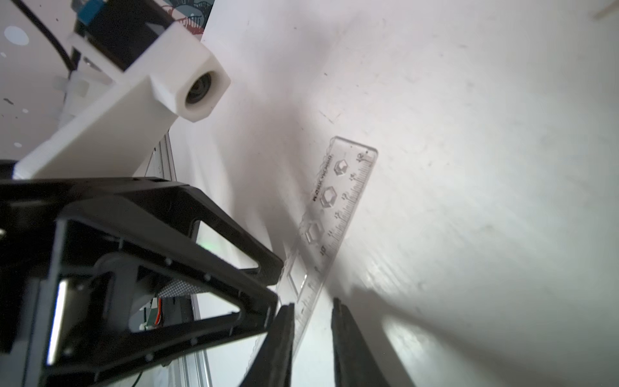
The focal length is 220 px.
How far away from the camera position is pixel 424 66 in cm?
8.7

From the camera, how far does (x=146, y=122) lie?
0.316ft

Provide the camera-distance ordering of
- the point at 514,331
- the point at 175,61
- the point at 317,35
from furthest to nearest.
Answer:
1. the point at 317,35
2. the point at 175,61
3. the point at 514,331

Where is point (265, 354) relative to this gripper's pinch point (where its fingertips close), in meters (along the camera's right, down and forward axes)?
(-0.014, -0.005, -0.030)

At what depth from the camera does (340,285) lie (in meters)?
0.106

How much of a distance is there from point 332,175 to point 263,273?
0.212 feet

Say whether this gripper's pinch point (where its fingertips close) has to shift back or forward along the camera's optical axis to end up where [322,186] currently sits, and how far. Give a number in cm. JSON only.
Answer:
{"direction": "forward", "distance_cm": 2.6}

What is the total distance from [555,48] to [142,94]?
139 millimetres

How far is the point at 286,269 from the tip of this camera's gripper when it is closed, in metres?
0.043

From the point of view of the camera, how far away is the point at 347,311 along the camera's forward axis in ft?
0.279

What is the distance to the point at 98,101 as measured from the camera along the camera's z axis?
0.083 m

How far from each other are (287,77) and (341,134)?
72mm

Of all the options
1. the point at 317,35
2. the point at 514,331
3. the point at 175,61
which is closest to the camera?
the point at 514,331

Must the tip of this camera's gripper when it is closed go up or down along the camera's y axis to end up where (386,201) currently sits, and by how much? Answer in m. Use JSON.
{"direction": "up", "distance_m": 0.047}

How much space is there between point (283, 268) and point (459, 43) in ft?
0.433

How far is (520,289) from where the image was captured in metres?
0.061

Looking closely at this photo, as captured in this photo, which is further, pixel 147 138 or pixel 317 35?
pixel 317 35

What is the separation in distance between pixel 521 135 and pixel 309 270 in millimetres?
102

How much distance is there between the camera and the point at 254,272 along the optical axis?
12.5 centimetres

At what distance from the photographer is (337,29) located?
0.416 feet

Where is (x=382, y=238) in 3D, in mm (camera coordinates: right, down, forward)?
(31, 18, 92)

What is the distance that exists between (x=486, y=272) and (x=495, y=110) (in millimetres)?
47

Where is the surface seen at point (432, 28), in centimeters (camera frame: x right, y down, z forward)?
(4.9, -6.1, 8.7)

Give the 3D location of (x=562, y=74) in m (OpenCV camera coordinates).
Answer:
(0.070, -0.031, 0.060)

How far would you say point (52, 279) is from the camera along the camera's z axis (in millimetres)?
64

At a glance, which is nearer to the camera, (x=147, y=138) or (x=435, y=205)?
(x=435, y=205)

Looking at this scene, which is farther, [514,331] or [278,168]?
[278,168]
